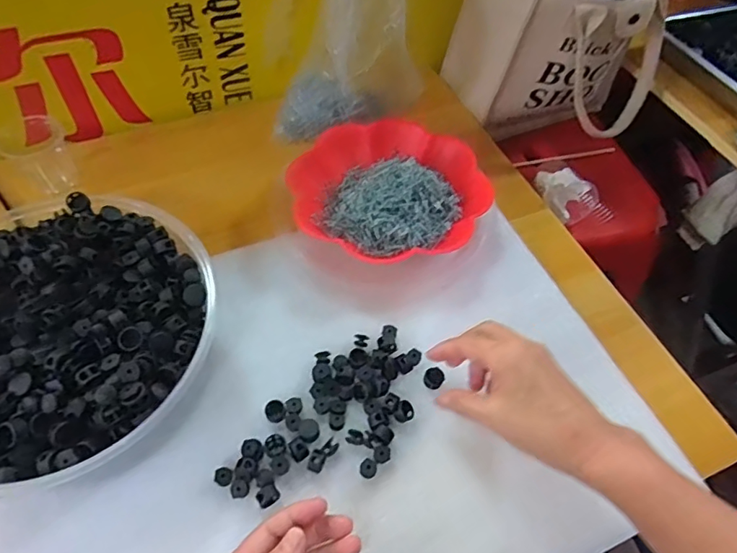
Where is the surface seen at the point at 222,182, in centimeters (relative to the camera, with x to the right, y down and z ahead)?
(-19.0, -12.3, 68.0)

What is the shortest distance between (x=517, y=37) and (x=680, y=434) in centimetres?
46.3

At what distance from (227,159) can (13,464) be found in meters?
0.447

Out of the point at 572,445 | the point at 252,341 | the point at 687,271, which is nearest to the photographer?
the point at 572,445

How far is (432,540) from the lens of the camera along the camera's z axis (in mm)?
412

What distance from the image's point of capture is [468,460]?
0.438 meters

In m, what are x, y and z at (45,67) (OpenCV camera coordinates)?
(-0.367, -0.238, 0.594)

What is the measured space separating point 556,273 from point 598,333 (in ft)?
0.272

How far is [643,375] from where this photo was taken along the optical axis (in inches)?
21.09

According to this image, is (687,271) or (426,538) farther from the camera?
(687,271)

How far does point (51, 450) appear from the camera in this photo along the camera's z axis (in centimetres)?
35.6

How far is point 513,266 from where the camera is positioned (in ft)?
1.805

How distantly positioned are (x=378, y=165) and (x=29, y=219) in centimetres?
39.9

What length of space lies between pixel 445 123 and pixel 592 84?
192mm

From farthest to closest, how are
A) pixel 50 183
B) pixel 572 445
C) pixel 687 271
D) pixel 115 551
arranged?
pixel 687 271
pixel 50 183
pixel 115 551
pixel 572 445

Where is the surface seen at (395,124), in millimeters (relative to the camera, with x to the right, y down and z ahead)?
(32, -181, 620)

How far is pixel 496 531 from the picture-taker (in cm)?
41.0

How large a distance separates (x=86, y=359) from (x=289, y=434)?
169 mm

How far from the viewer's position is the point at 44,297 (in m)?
0.389

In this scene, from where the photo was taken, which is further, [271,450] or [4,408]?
[271,450]

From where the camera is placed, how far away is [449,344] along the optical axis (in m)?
0.434

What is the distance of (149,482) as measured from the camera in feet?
1.404

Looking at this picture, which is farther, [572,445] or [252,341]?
[252,341]
